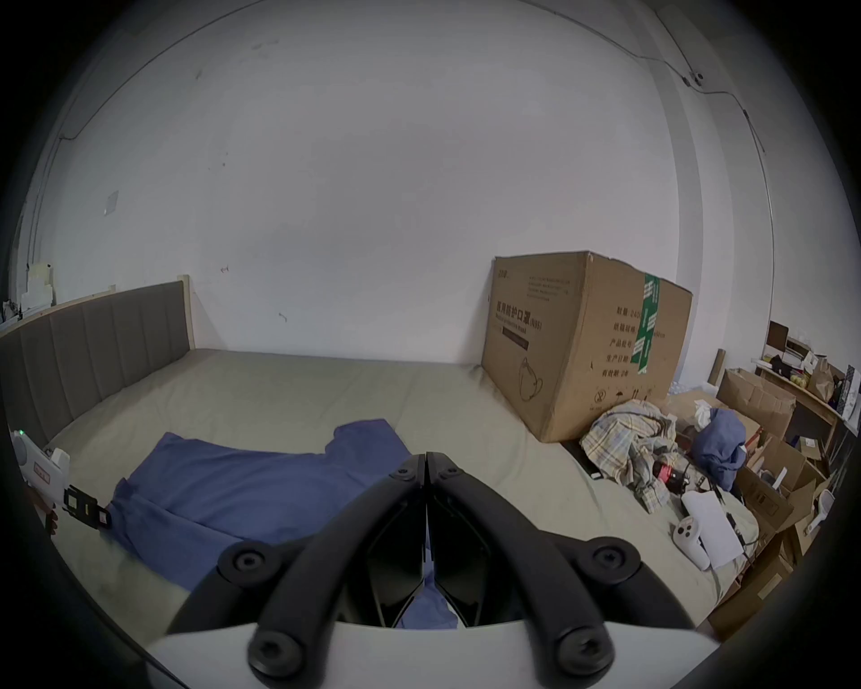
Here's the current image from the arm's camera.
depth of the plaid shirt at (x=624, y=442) The camera is 18.2 in from the plaid shirt at (x=624, y=442).
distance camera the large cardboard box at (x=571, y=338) The camera is 21.3 in from the large cardboard box at (x=571, y=338).
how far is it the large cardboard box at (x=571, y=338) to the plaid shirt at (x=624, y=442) About 11.4 in apart.
